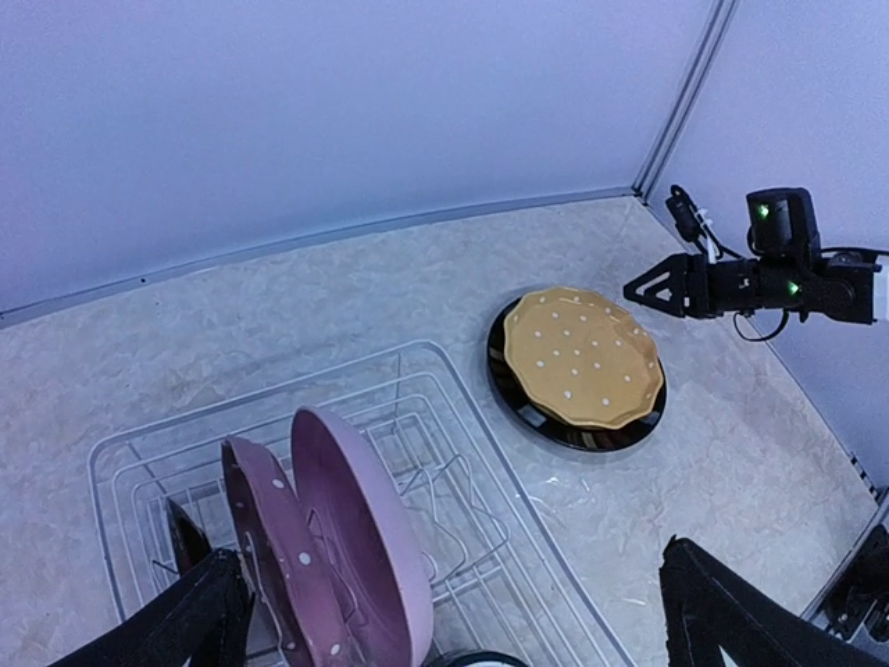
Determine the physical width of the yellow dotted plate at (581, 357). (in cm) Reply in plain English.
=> The yellow dotted plate at (581, 357) is approximately 19.2 centimeters in width.
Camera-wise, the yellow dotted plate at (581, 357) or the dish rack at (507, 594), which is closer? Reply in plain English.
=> The nearer to the camera, of the yellow dotted plate at (581, 357) and the dish rack at (507, 594), is the dish rack.
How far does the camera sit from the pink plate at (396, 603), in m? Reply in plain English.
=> From where the picture was taken, the pink plate at (396, 603) is about 0.234 meters away.
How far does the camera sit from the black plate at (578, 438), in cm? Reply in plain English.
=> From where the picture was taken, the black plate at (578, 438) is about 48.5 centimeters away.
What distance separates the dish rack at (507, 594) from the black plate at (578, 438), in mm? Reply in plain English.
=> distance from the dish rack at (507, 594) to the black plate at (578, 438) is roughly 174 millimeters
